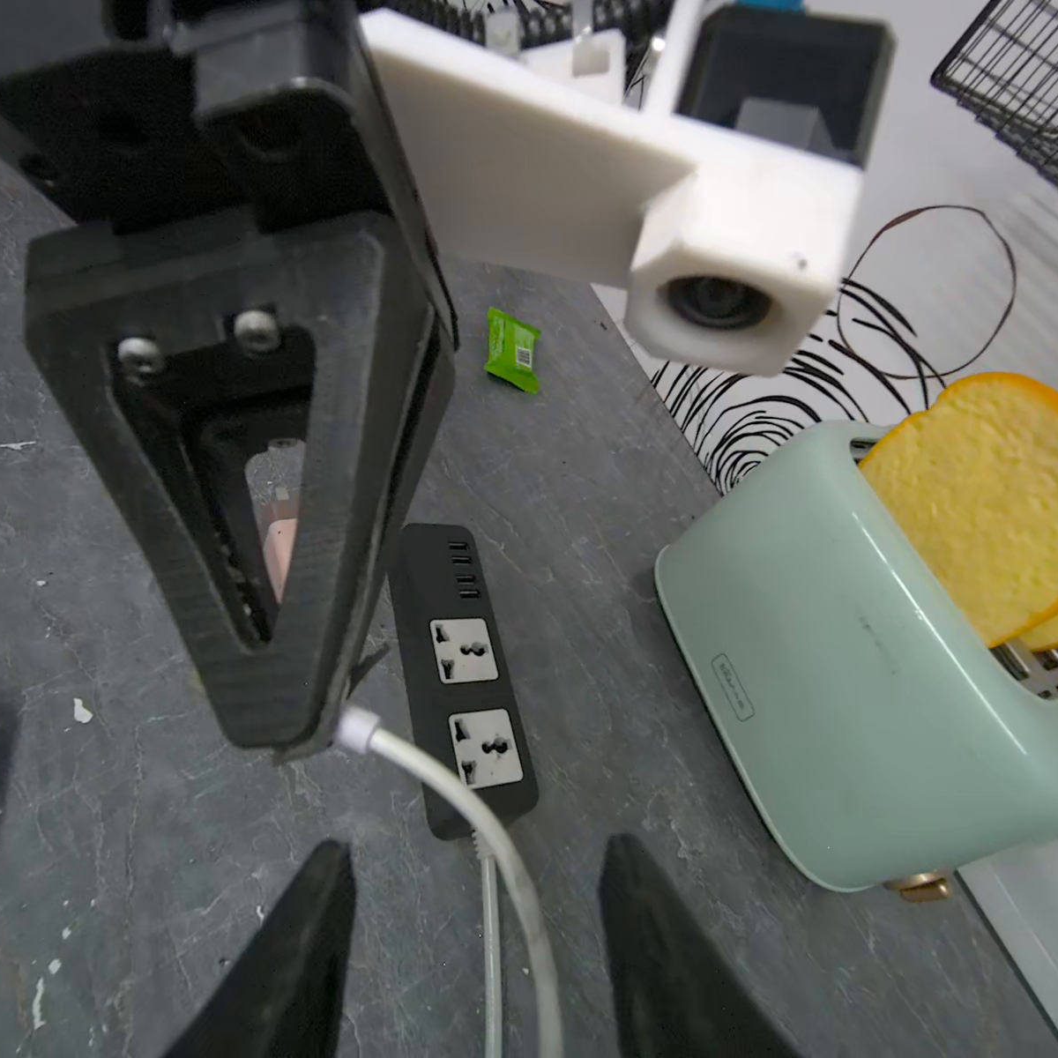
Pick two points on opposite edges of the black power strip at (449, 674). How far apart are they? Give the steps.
Physical span ~ 5.6 cm
Opposite edges: (406, 685), (507, 661)
Span in the image = sqrt((507 - 406)**2 + (685 - 661)**2) = 104 px
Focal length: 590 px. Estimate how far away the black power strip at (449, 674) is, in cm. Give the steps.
Depth = focal length * physical span / span in the image = 590 * 5.6 / 104 = 31.8 cm
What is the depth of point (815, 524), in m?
0.33
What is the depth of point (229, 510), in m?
0.12
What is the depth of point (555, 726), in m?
0.35
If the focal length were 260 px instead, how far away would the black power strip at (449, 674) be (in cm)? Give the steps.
Depth = focal length * physical span / span in the image = 260 * 5.6 / 104 = 14.0 cm
